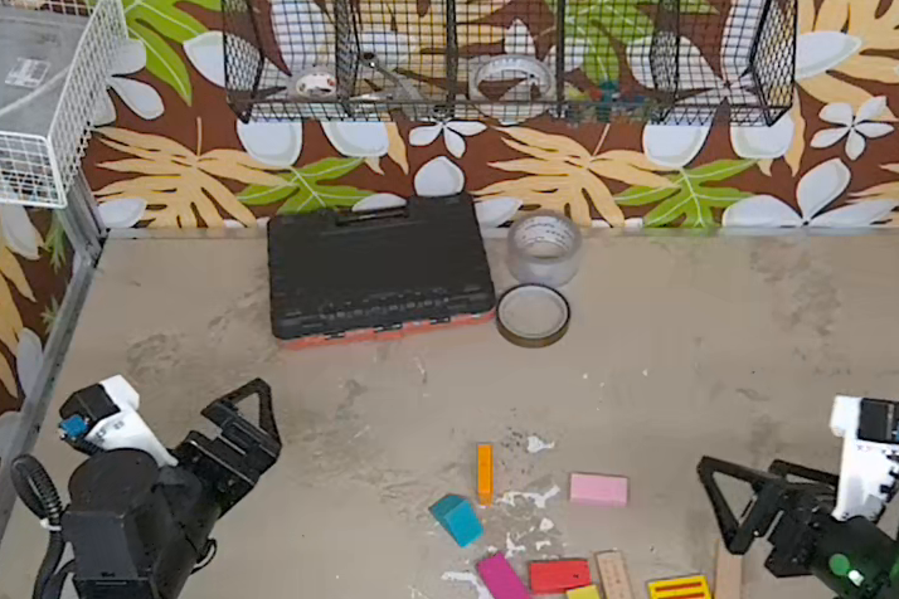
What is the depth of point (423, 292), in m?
1.091
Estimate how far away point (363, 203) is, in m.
1.232
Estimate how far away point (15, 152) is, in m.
0.784
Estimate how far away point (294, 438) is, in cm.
103.4
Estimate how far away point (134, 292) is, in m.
1.174
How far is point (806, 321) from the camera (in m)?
1.139
